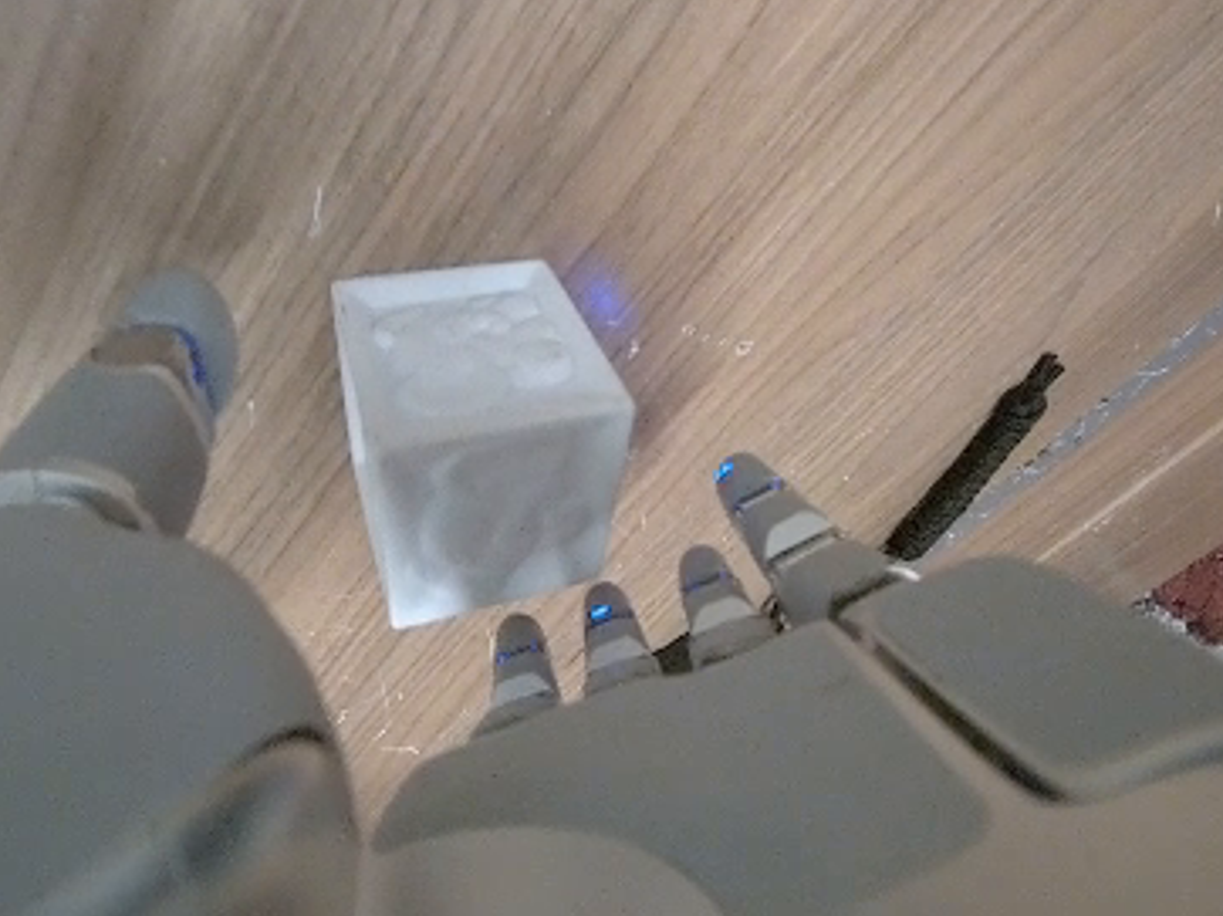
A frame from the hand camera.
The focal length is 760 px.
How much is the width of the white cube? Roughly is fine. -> roughly 5 centimetres
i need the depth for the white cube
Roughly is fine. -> roughly 14 centimetres
